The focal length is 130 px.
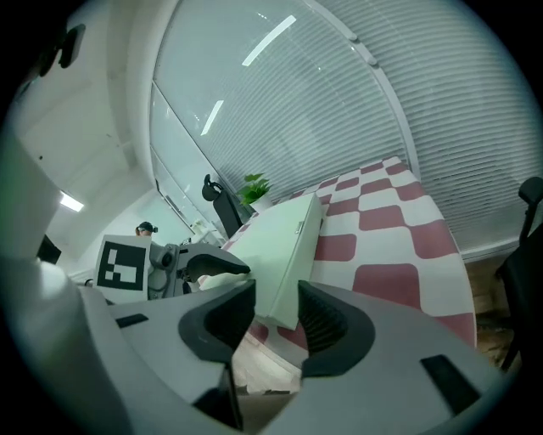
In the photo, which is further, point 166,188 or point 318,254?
point 166,188

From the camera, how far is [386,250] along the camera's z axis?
0.505ft

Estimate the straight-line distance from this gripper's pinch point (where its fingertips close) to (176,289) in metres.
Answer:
0.124

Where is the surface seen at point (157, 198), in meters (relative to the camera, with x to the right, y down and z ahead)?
(-3.185, -0.530, 2.814)

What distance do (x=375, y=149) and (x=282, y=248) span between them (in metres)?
0.521

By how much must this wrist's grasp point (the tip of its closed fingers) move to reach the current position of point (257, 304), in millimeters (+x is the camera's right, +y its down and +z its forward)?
(-13, 59, 39)

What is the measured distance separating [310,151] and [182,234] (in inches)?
150.09

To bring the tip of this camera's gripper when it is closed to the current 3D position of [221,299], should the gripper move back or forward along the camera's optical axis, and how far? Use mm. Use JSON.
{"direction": "back", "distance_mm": 40}

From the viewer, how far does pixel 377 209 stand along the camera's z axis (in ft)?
0.741

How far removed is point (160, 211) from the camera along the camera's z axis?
284.2 cm

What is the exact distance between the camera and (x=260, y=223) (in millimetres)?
393

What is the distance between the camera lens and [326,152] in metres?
0.502

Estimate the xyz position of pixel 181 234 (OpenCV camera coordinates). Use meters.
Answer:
(-2.547, 0.482, 3.106)

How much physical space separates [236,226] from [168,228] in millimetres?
3261

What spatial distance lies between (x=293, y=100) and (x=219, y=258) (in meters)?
0.622

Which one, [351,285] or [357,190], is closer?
[351,285]

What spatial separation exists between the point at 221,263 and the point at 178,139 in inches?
54.38

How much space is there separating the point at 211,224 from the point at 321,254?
1408 millimetres

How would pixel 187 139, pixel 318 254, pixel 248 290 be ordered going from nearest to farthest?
pixel 248 290
pixel 318 254
pixel 187 139

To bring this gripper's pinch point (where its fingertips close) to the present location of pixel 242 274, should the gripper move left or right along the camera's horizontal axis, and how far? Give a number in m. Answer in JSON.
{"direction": "left", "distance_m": 0.048}

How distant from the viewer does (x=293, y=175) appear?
66.5 centimetres

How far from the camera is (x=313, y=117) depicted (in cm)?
43.3

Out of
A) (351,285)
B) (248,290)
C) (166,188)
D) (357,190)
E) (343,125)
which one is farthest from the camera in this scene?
(166,188)

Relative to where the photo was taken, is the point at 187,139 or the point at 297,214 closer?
the point at 297,214

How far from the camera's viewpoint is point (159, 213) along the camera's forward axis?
282.2 cm

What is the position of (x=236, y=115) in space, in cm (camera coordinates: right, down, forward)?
(-20.0, -56.2, 57.9)

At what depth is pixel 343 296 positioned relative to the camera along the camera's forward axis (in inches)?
2.72
